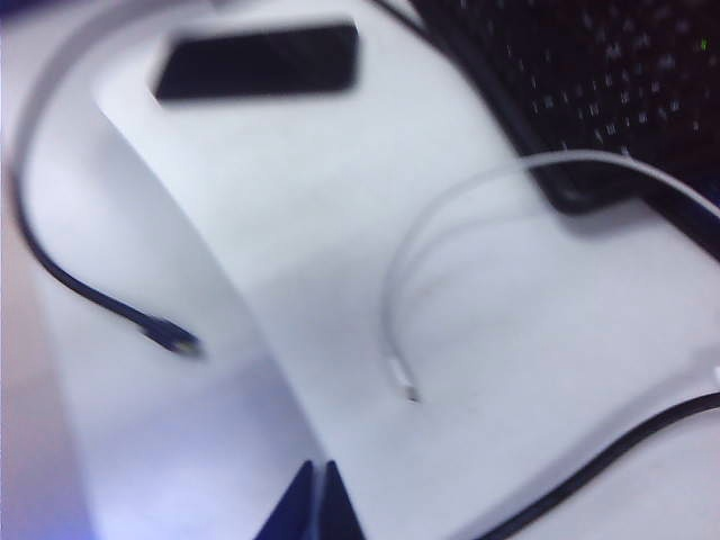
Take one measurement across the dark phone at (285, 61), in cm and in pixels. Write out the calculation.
Physical size ≈ 16.6 cm
Endpoints: (162, 74), (356, 55)
Size in pixels = √((356 − 162)² + (74 − 55)²) = 195 px
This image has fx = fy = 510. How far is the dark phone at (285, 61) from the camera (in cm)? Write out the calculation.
Depth = focal length × physical size / size in pixels = 510 × 16.6 / 195 = 43.4 cm
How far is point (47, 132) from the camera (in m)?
0.451
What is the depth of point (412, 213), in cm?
33.7
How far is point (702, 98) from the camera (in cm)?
30.4
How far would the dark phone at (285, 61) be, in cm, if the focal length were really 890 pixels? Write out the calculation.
Depth = focal length × physical size / size in pixels = 890 × 16.6 / 195 = 75.8 cm
